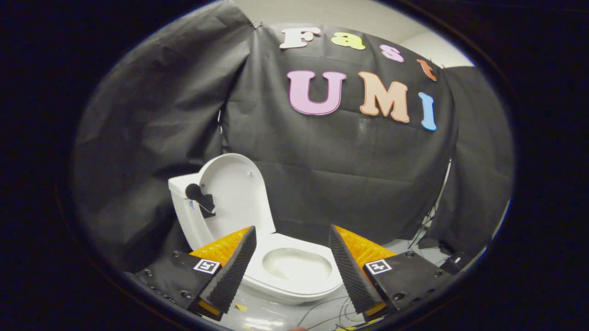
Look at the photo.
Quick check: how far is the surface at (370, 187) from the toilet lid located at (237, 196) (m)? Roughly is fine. 0.66 meters
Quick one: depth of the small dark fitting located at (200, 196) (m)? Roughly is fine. 0.33 meters
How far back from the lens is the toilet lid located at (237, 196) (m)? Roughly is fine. 0.53 meters
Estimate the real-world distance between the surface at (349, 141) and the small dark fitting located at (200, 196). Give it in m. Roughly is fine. 0.69 meters
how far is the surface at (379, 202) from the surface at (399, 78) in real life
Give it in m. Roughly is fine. 0.88 meters
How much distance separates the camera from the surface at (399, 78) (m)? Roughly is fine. 0.58 meters
